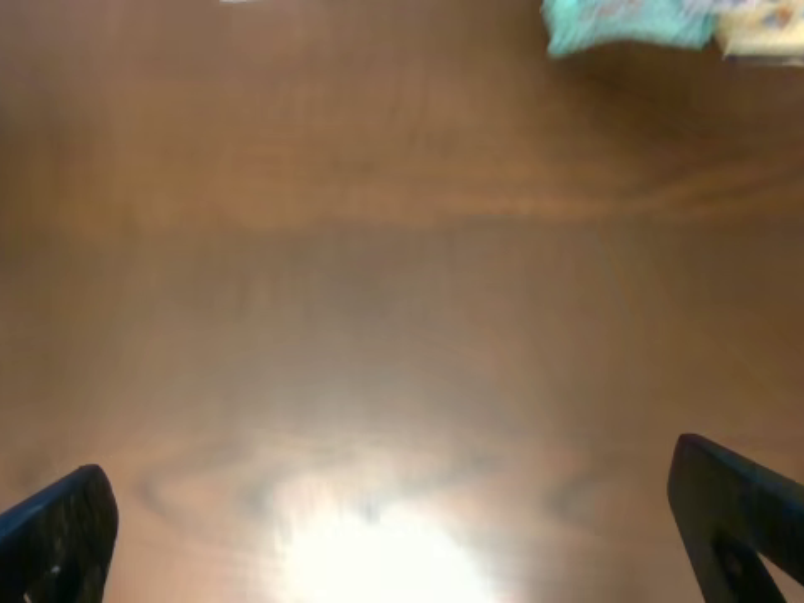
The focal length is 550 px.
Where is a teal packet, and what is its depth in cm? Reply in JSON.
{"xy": [657, 25], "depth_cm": 38.1}
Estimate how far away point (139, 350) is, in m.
0.457
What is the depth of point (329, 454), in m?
0.427
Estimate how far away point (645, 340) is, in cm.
39.5
